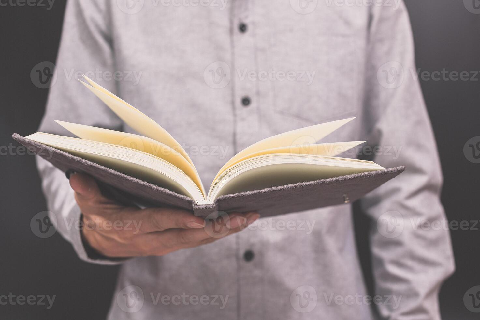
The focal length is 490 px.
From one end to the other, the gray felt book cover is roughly 0.303 m.
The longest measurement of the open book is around 0.286 m.
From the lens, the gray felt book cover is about 0.361 m away.
